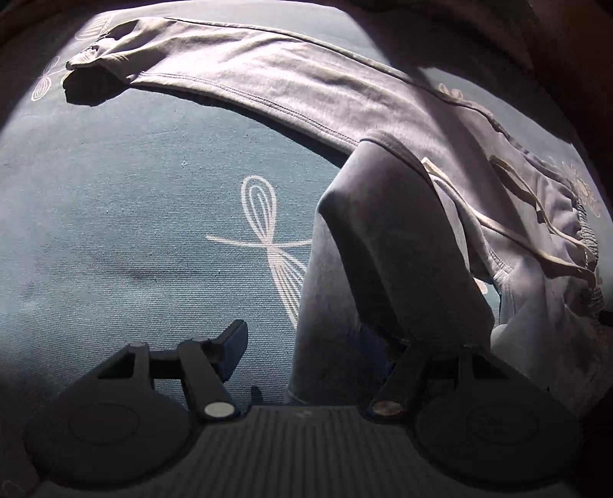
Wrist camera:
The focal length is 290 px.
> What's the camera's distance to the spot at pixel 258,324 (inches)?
About 7.1 inches.
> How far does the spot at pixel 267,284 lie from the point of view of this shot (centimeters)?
Estimated at 19.0 centimeters.
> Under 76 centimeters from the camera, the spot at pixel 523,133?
yes
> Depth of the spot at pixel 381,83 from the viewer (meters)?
0.308 meters.
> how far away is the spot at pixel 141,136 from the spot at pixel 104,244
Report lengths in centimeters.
approx 10.7 centimeters
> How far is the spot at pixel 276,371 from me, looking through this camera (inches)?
6.8 inches from the camera.
